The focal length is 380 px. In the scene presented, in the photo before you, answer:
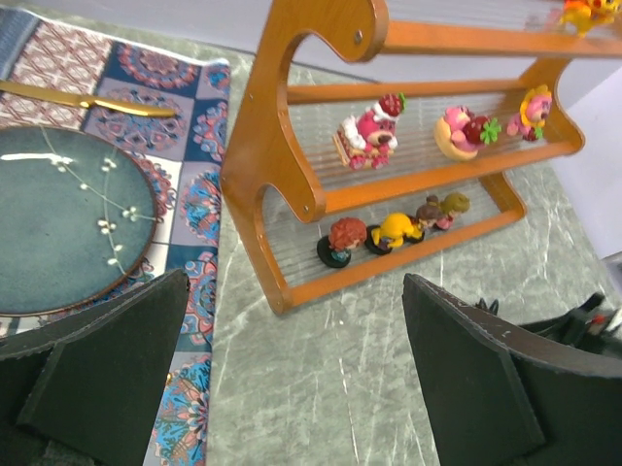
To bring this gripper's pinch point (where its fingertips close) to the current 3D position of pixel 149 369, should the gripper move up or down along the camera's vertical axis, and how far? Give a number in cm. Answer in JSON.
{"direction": "down", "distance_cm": 2.3}

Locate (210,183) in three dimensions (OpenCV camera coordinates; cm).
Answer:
(-12.3, -6.4, 47.1)

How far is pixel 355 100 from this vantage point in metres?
0.413

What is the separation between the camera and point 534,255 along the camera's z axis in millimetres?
661

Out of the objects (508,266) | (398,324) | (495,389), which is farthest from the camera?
(508,266)

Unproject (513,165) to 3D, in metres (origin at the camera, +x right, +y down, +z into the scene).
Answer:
(0.254, -0.087, 0.471)

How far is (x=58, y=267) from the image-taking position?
361 mm

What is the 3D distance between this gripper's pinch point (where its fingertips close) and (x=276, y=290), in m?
0.273

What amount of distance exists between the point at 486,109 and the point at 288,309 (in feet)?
1.282

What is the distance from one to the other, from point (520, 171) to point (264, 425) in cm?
70.2

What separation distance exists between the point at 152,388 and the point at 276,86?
264mm

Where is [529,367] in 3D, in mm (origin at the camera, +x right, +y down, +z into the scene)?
(37, 22, 64)

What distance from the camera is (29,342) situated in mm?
78

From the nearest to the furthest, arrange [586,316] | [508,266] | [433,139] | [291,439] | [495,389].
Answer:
[495,389] < [586,316] < [291,439] < [433,139] < [508,266]

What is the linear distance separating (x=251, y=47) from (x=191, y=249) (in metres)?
0.384

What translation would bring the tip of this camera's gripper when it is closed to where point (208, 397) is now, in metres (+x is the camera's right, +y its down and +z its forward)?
(-0.091, 0.138, 0.213)

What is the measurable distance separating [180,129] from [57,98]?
0.470 feet

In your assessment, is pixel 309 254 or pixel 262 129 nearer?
pixel 262 129

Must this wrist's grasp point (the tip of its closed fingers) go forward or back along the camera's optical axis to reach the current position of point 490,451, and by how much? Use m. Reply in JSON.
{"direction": "back", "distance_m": 0.071}

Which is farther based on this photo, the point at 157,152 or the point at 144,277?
the point at 157,152

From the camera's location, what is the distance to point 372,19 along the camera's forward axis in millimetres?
215

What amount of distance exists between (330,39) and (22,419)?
25.0cm

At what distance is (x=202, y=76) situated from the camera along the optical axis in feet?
1.835

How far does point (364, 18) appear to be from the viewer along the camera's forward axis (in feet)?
0.720

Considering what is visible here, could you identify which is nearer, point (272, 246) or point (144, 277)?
point (144, 277)

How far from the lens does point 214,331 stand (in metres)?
0.399

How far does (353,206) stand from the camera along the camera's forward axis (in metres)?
0.340
